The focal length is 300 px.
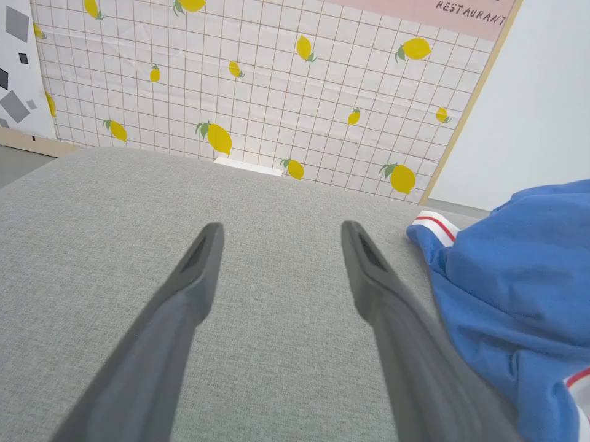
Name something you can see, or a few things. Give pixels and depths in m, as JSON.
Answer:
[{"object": "lemon-patterned tiled panel", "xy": [260, 79], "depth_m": 0.832}, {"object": "garment", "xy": [554, 271], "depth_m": 0.233}]

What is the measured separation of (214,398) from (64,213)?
0.24m

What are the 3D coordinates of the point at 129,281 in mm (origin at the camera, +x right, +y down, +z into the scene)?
(-133, 49, 231)

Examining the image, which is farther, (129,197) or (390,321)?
(129,197)

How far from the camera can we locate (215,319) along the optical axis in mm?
220

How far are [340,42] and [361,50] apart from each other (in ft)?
0.20

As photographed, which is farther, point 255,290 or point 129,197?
point 129,197

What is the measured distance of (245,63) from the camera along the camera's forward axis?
811mm

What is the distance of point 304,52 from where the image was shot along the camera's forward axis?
0.79m

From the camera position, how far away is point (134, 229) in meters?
0.28

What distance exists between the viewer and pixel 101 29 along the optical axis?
77.0cm

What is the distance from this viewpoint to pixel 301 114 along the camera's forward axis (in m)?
0.88

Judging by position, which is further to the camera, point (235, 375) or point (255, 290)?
point (255, 290)

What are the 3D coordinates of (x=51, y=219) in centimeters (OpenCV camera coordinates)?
(-23.9, -0.1, 27.2)

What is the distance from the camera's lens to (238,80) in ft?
2.75

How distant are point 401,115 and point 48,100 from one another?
44.11 inches

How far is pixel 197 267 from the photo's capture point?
8.4 centimetres

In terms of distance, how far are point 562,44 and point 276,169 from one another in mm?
942
